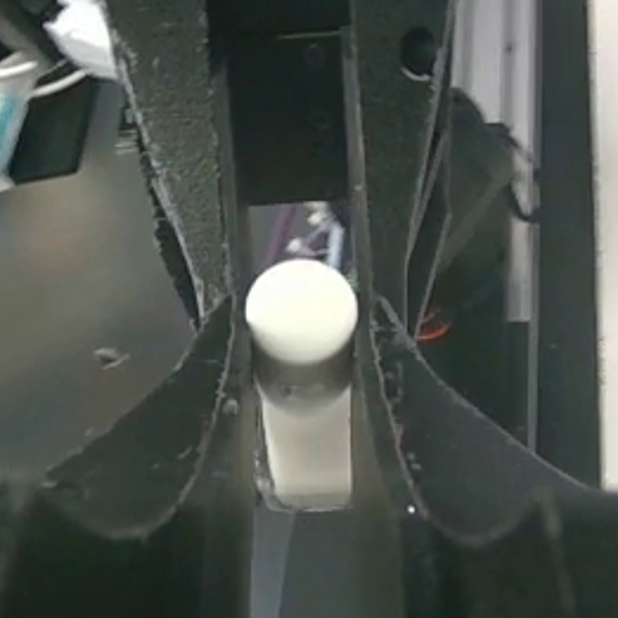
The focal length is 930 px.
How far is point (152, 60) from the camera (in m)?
0.17
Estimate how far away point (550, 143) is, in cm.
57.6
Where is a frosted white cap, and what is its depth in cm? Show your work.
Pixel: (299, 306)
Opposite edges: (247, 311), (356, 311)
Span in pixels = 356 - 247 = 109 px
True span ~ 1.5 cm
Distance = focal length * true span / span in pixels = 930 * 1.5 / 109 = 12.8 cm
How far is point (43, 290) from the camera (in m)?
0.68
